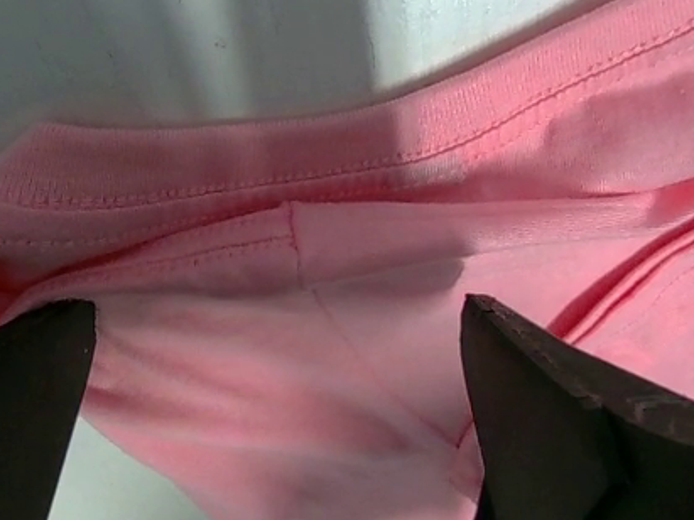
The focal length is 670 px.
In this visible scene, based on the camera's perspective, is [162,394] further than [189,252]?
Yes

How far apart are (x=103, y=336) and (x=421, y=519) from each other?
0.589 ft

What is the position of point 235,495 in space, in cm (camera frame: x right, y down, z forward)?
(-3.9, 8.2, 23.2)

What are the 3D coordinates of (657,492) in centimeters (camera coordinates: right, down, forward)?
(3.1, 2.3, 7.0)

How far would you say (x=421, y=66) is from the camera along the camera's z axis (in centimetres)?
12.7

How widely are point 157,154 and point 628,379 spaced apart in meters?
0.088

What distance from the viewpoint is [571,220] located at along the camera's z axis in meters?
0.151

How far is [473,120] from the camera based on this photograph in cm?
13.8

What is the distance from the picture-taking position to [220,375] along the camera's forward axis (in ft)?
0.572

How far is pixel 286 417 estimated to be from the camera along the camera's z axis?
19.7cm

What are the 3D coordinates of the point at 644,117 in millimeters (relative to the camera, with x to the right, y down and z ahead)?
(63, -30, 143)

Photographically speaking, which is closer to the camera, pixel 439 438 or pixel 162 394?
pixel 162 394

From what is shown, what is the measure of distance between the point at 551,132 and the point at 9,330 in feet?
0.379

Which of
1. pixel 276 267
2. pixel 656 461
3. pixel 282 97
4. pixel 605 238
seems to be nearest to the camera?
pixel 656 461

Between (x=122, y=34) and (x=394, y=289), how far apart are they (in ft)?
0.289

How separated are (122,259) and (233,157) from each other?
0.105 feet

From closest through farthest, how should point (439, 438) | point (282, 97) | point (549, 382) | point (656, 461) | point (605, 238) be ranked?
point (656, 461) → point (549, 382) → point (282, 97) → point (605, 238) → point (439, 438)

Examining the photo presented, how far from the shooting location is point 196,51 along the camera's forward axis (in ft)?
0.366

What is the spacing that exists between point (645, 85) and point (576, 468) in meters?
0.090

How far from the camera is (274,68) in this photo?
11.8cm

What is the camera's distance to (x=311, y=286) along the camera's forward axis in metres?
0.153

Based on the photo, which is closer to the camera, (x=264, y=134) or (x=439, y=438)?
(x=264, y=134)

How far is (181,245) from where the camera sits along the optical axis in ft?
0.443
